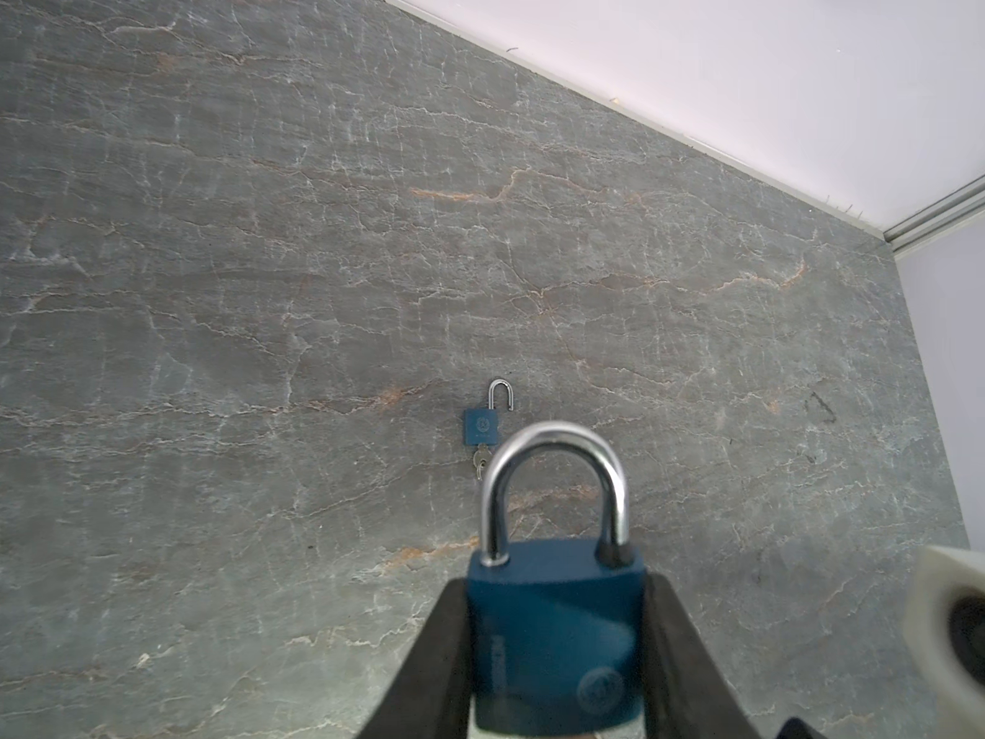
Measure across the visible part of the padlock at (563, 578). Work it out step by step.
Real size: about 3.6 cm
Edge pixels: (467, 578), (644, 578)
Apparent size = 644 - 467 = 177 px
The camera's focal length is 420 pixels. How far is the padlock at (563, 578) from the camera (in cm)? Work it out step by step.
Depth = focal length * real size / apparent size = 420 * 3.6 / 177 = 8.5 cm
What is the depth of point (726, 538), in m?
0.372
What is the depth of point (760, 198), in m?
0.551
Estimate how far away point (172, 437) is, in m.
0.243
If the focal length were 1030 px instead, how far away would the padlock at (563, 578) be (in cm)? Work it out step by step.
Depth = focal length * real size / apparent size = 1030 * 3.6 / 177 = 20.9 cm
